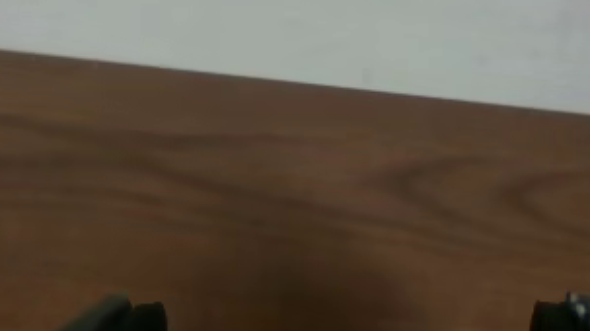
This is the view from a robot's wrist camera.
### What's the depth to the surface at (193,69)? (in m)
0.563 meters

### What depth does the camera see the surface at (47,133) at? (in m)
0.504 meters

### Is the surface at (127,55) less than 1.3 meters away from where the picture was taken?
yes

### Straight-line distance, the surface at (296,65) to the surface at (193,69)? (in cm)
9.3 centimeters

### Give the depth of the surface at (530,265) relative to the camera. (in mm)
424 millimeters

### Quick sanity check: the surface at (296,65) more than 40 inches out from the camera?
no

